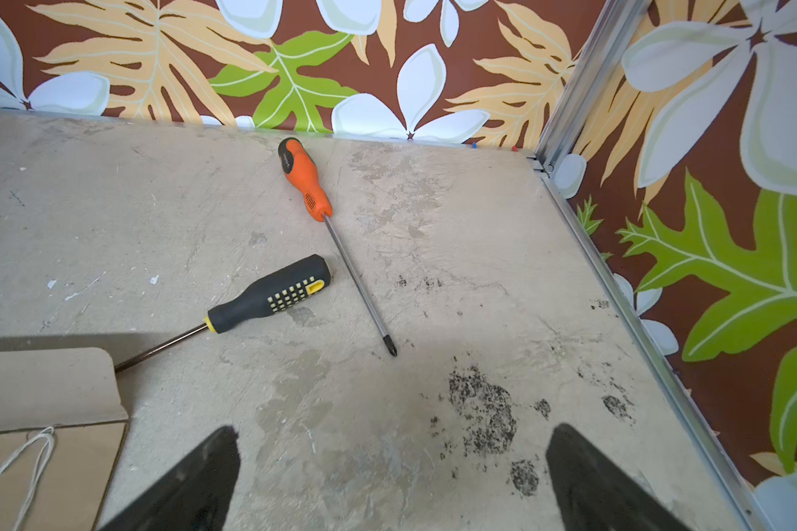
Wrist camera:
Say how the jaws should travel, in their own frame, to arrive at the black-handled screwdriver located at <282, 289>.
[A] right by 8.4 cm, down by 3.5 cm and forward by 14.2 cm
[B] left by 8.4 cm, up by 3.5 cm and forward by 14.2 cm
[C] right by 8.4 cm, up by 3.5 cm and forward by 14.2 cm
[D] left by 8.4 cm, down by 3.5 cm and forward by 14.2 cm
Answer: D
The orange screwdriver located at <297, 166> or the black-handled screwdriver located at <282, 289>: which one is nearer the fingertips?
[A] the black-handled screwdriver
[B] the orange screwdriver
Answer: A
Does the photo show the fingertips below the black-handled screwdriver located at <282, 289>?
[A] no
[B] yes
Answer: B
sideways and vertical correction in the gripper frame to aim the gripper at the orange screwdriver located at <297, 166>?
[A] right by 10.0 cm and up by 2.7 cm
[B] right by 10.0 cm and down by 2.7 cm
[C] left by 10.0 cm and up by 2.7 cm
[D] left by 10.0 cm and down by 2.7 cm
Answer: C
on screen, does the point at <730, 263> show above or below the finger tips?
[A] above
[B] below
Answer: A
